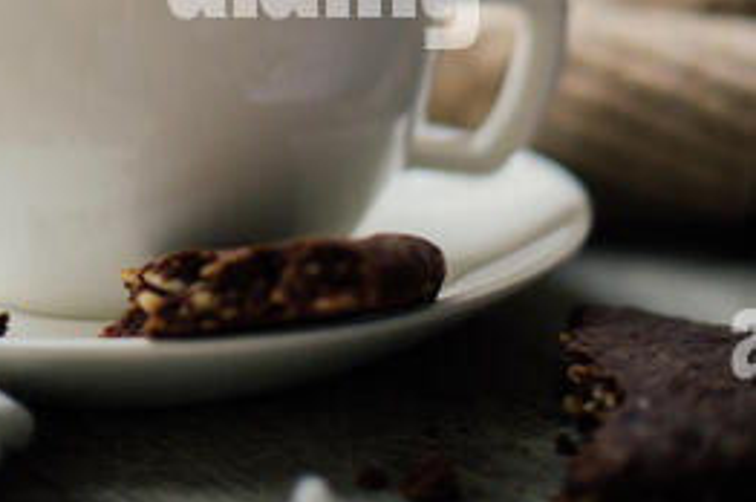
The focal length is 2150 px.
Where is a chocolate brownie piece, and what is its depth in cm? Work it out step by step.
Position in the image: (278, 284)
Edge pixels: (102, 333), (445, 266)
Apparent span = √((445 - 102)² + (333 - 266)²) = 349 px
Real span ≈ 5.2 cm
Depth = focal length × real span / apparent span = 2150 × 5.2 / 349 = 32.0 cm
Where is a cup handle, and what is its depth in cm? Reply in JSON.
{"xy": [520, 73], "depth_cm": 35.6}
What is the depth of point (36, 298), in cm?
33.6
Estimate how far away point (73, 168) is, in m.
0.33
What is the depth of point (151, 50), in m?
0.33
